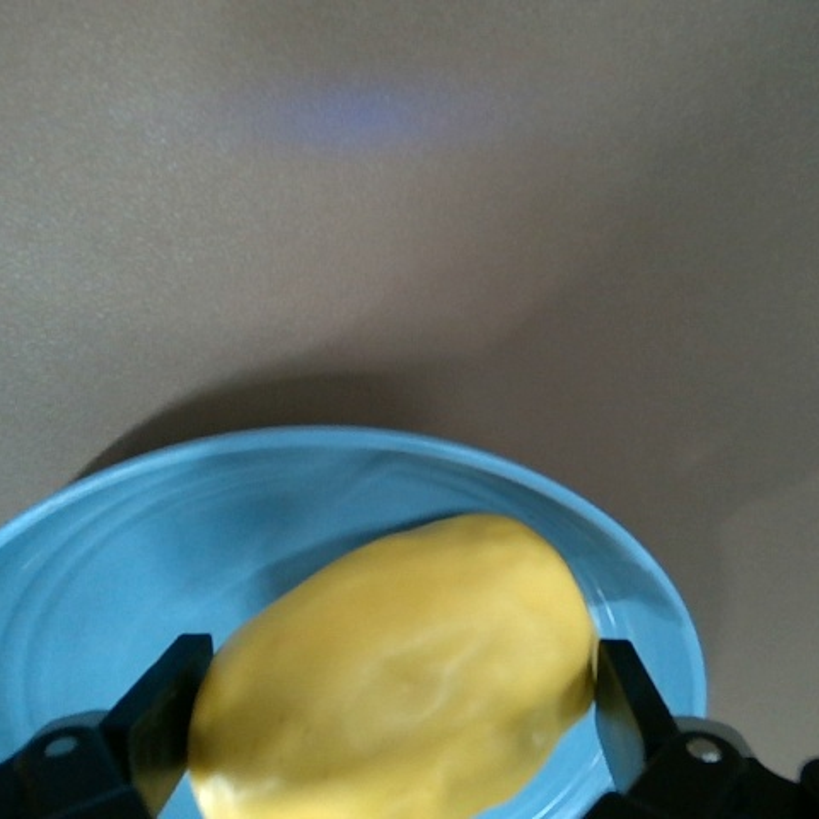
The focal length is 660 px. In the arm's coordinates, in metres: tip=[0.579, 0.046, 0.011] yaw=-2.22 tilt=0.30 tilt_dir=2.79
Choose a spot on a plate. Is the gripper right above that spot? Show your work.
Plate: at (161, 546)
Going straight down, the gripper lands at: (411, 652)
Gap right in the image ≈ -0.057 m
Gap up in the image ≈ 0.031 m
Image right, in the arm's axes = (cos(yaw), sin(yaw)) = (cos(-2.22), sin(-2.22)) = (-0.605, -0.797)
Image up, in the arm's axes = (-sin(yaw), cos(yaw)) = (0.797, -0.605)
Move = gap right * image right + gap up * image up = -0.057 * (-0.605, -0.797) + 0.031 * (0.797, -0.605) = (0.059, 0.027) m
Goal = tip + move = (0.579, 0.046) + (0.059, 0.027) = (0.638, 0.073) m
Length of the move = sqrt(0.059^2 + 0.027^2) = 0.065 m
Lined up (within 0.02 m)? 0.065 >= 0.02, so no
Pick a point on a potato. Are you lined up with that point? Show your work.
Potato: at (400, 685)
Going straight down, the gripper lands at: (411, 652)
Gap right in the image ≈ -0.003 m
Gap up in the image ≈ 0.020 m (measured in the arm's xy plane; from this camera angle, the point appears below the landing spot)
Image right, in the arm's axes = (cos(yaw), sin(yaw)) = (cos(-2.22), sin(-2.22)) = (-0.605, -0.797)
Image up, in the arm's axes = (-sin(yaw), cos(yaw)) = (0.797, -0.605)
Move = gap right * image right + gap up * image up = -0.003 * (-0.605, -0.797) + 0.020 * (0.797, -0.605) = (0.018, -0.010) m
Goal = tip + move = (0.579, 0.046) + (0.018, -0.010) = (0.597, 0.036) m
Length of the move = sqrt(0.018^2 + (-0.010)^2) = 0.021 m
Lined up (within 0.02 m)? 0.021 >= 0.02, so no
